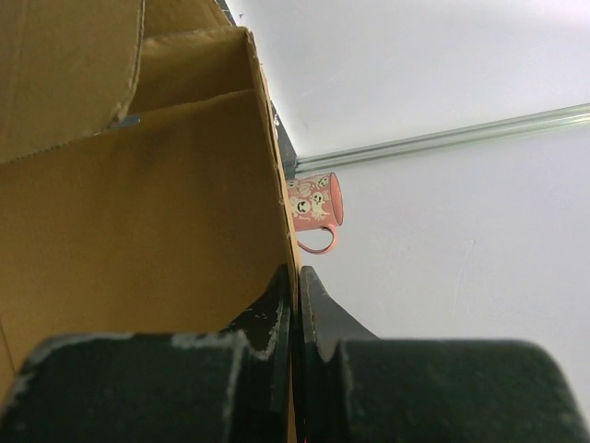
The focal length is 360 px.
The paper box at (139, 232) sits 17.1 cm from the camera.
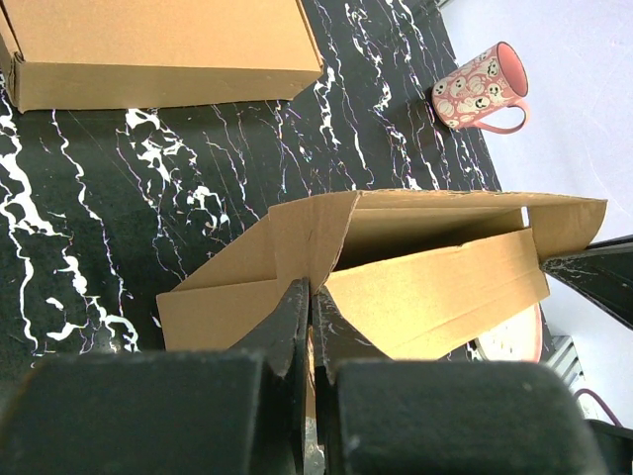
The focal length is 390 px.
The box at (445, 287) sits 22.4 cm from the camera.
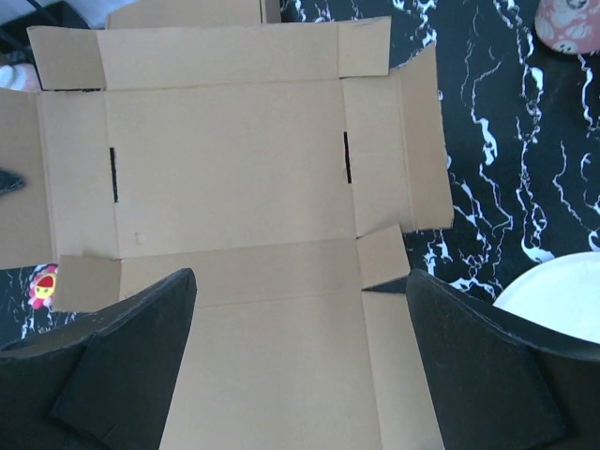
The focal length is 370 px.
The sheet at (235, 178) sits 39.5 cm from the camera.
